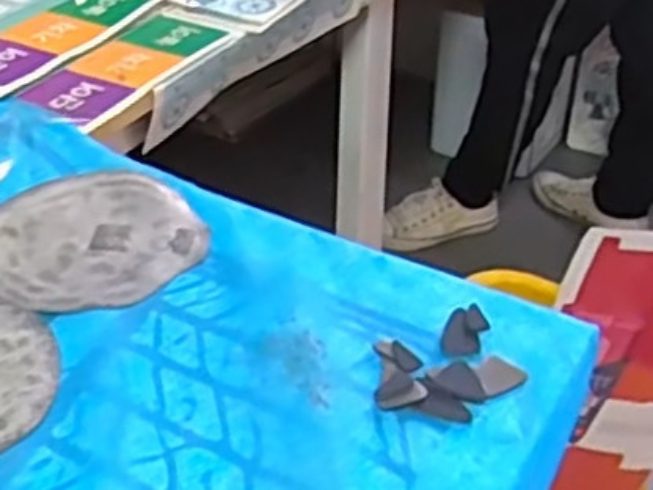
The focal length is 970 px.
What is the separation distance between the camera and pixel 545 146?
2.493m

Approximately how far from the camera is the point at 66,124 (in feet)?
2.576

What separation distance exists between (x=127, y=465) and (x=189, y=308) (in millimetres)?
125

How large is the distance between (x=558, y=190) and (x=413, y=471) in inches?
68.33

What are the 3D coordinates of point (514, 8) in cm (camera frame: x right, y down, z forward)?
(34.7, -43.8, 178.5)

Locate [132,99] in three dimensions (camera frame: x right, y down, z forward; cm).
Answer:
(-17.2, -12.8, 84.2)

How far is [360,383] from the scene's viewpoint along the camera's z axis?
54.7 centimetres

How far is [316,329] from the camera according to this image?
569 mm

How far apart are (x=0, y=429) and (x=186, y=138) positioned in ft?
6.141

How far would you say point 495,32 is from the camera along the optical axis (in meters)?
1.847

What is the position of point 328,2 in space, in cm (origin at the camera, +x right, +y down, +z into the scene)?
(0.3, -28.6, 112.5)

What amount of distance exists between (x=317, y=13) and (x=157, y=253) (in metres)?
0.557

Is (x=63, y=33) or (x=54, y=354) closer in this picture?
(x=54, y=354)

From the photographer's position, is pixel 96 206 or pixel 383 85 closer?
pixel 96 206

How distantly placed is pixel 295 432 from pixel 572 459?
0.577 m

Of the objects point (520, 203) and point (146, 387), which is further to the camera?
point (520, 203)

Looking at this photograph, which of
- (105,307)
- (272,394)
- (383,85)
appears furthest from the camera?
(383,85)

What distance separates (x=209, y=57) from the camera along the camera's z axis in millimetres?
912

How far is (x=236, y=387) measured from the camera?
0.543m

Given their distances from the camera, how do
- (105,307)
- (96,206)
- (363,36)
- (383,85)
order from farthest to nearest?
1. (383,85)
2. (363,36)
3. (96,206)
4. (105,307)

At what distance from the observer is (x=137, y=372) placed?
553 mm

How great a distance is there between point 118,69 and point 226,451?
1.579 feet

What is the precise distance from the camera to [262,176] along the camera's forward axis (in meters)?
2.498
